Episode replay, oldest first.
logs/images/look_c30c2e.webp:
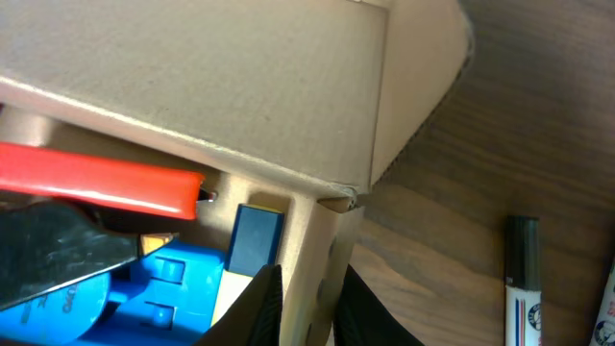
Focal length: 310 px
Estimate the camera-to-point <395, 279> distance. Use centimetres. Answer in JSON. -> {"answer_cm": 17.1}
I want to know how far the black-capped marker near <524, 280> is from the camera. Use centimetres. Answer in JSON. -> {"answer_cm": 16.0}
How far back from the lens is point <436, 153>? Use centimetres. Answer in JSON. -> {"answer_cm": 17.8}
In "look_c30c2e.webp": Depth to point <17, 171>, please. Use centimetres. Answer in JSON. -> {"answer_cm": 13.2}
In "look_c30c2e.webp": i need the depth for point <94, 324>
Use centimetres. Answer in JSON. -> {"answer_cm": 13.9}
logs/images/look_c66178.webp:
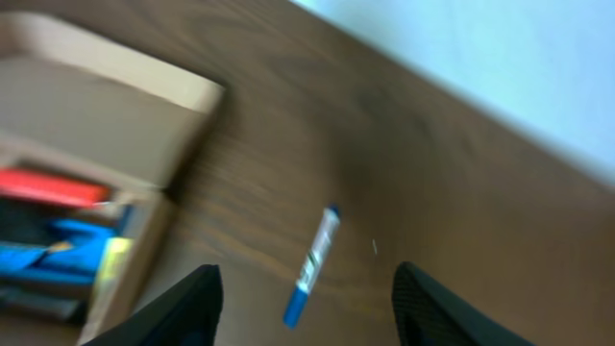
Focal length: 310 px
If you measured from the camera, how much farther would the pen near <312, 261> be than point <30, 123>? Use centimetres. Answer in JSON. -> {"answer_cm": 12.4}
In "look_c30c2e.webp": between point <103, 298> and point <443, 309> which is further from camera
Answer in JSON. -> {"answer": "point <443, 309>"}
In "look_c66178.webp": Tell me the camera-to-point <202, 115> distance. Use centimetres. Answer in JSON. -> {"answer_cm": 35.3}
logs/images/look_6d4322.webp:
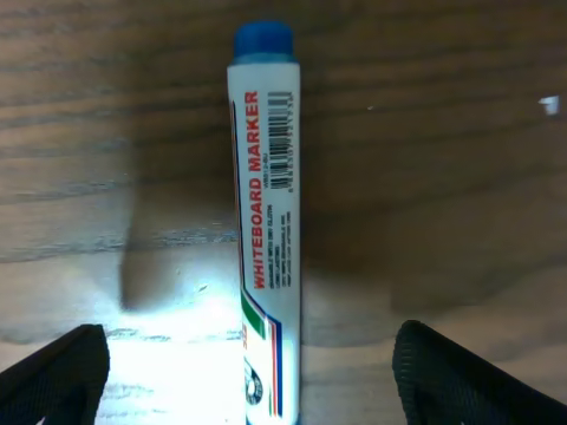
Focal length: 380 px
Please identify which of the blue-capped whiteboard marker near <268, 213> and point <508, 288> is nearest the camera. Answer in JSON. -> {"answer": "blue-capped whiteboard marker near <268, 213>"}
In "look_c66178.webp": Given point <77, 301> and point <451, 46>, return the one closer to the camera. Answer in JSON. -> {"answer": "point <77, 301>"}
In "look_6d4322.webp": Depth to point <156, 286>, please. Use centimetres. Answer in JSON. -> {"answer_cm": 10.6}
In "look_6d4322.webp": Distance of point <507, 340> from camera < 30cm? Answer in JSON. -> {"answer": true}
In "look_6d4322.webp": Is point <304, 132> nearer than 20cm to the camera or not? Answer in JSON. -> {"answer": true}
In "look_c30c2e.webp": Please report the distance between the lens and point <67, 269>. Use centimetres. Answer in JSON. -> {"answer_cm": 12.5}
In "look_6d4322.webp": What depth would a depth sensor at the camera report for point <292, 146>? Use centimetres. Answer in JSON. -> {"answer_cm": 8.5}
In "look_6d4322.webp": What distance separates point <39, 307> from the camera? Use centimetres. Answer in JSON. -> {"answer_cm": 10.5}
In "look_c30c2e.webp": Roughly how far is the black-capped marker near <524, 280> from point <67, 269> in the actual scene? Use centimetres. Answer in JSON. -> {"answer_cm": 21.4}
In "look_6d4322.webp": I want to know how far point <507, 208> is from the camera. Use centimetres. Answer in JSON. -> {"answer_cm": 10.6}
